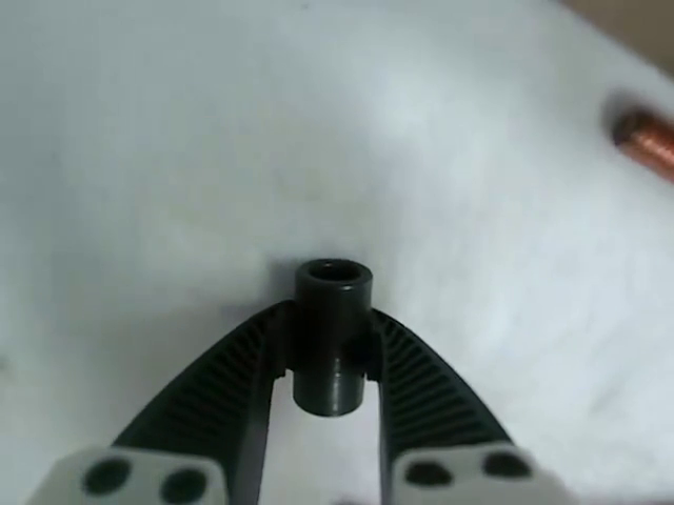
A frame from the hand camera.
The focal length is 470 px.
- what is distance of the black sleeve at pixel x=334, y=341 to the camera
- About 4.7 inches
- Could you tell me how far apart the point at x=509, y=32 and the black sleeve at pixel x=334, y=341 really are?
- About 3.4 inches
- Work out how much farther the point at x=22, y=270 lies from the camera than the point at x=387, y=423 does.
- About 2.1 inches
